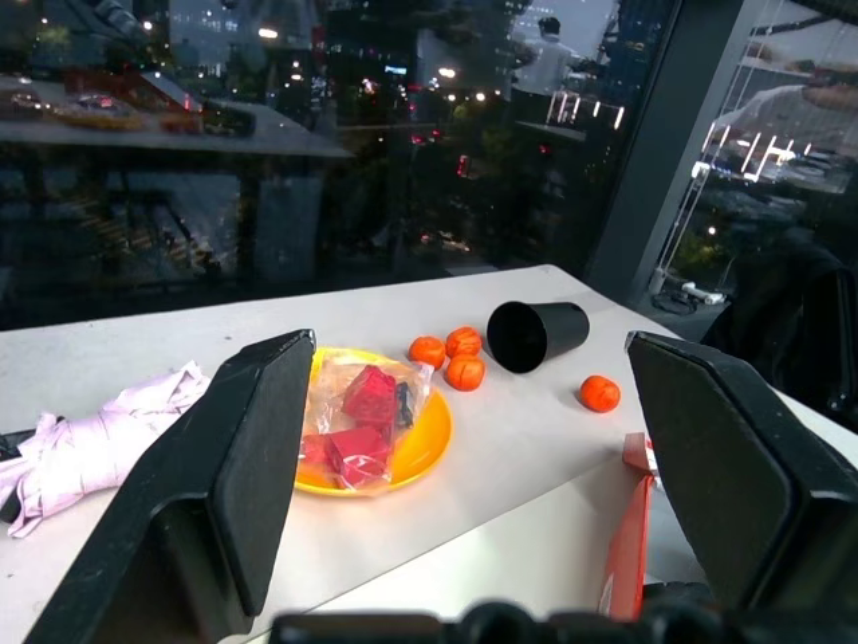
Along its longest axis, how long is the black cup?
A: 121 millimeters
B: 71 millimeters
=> A
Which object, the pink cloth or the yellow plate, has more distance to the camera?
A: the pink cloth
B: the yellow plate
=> B
